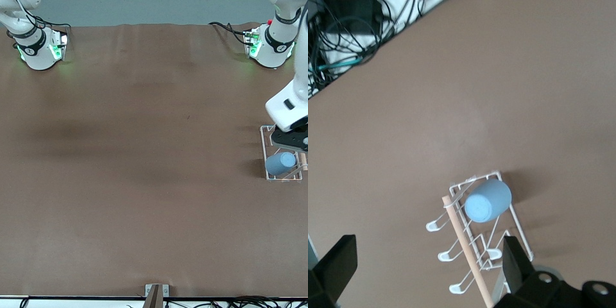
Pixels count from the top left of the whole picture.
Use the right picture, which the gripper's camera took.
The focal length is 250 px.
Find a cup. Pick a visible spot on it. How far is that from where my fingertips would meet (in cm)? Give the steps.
Where the fingertips would meet: pixel (429, 250), depth ≈ 16.4 cm
Cup: pixel (487, 201), depth ≈ 44.3 cm
Forward = object depth − fingertip depth = 44.3 − 16.4 = 27.9 cm
Right of the fingertips ≈ 8.5 cm
Down from the fingertips ≈ 1.8 cm
Distance = √(forward² + right² + down²) = √(27.9² + 8.5² + 1.8²) = 29.2 cm
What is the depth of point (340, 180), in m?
0.794
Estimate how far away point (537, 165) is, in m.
0.556
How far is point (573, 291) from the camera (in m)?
0.104
